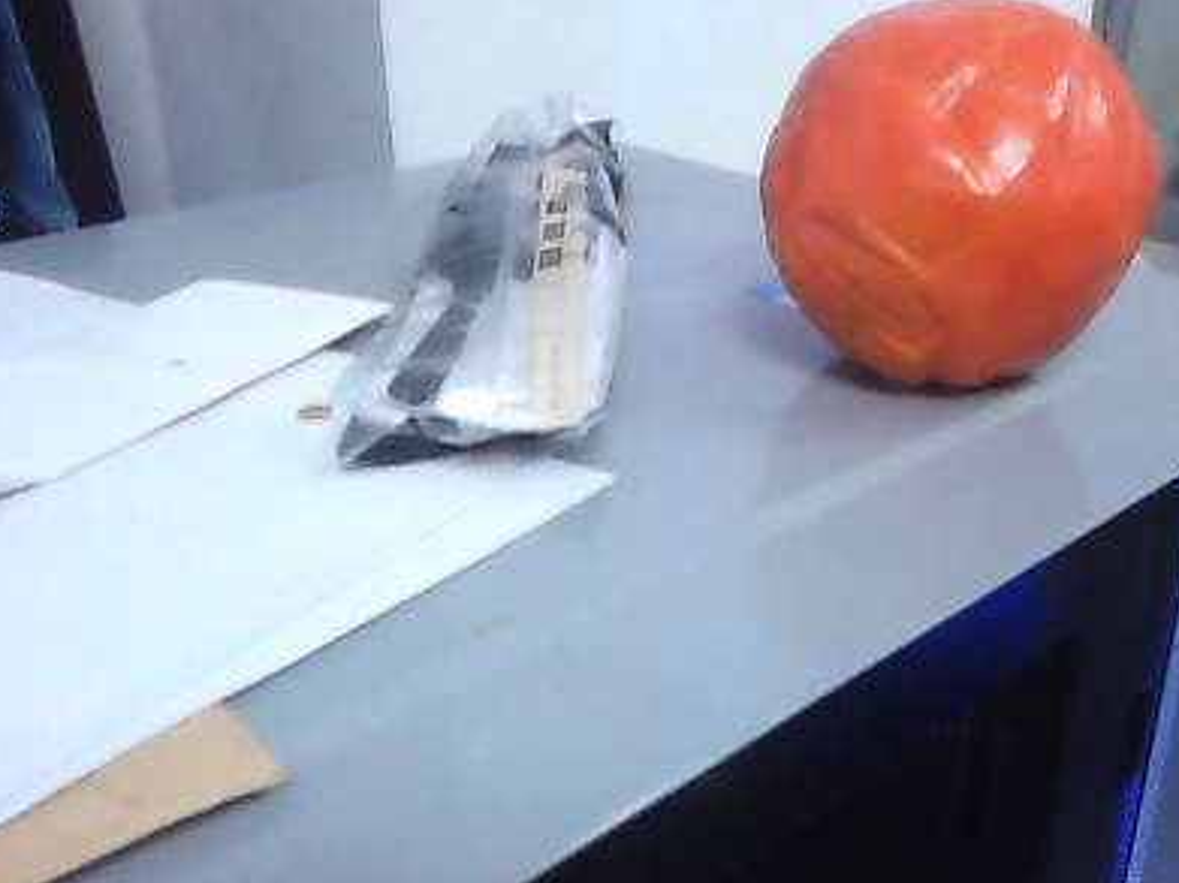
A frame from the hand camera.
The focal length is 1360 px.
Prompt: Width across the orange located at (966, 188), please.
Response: 7.3 centimeters

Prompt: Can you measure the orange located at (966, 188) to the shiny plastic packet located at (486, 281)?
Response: 11.1 centimeters

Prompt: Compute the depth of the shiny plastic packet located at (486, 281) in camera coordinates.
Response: 30.1 centimeters

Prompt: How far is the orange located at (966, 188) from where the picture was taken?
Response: 24.1 centimeters

